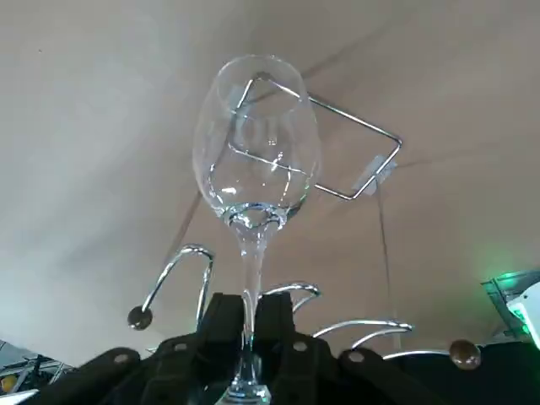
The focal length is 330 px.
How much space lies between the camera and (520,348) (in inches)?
27.07

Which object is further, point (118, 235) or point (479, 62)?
point (118, 235)

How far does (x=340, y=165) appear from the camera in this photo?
1.420 ft

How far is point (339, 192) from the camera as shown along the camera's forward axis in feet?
1.53

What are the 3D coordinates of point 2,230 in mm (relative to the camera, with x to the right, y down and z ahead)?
(-561, 51, 671)

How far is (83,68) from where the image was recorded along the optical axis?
38.4 centimetres

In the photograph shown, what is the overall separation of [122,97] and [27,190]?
307mm

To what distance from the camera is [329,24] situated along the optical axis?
12.37 inches

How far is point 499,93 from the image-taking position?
1.106 ft

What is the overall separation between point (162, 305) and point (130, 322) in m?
0.61

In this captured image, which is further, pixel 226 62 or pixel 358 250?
pixel 358 250

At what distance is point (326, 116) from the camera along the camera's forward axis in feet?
1.26

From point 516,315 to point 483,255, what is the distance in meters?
0.16

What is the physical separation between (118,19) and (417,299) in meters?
0.66

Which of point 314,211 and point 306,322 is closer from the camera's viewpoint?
point 314,211

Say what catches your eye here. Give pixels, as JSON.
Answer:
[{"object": "clear glass goblet", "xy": [257, 160]}]

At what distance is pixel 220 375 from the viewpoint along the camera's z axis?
0.11 metres

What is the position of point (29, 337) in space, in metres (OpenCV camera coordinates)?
(-0.889, 0.484, 1.185)
